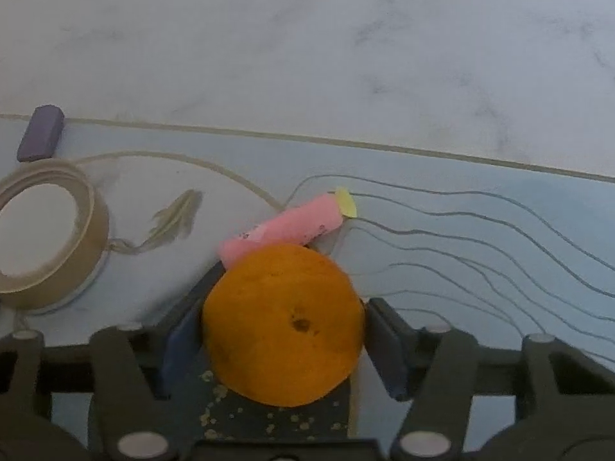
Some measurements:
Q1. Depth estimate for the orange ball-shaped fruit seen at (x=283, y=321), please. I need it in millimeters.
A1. 121 mm

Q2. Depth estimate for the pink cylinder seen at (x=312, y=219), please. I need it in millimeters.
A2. 197 mm

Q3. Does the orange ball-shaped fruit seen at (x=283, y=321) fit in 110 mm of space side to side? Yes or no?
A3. yes

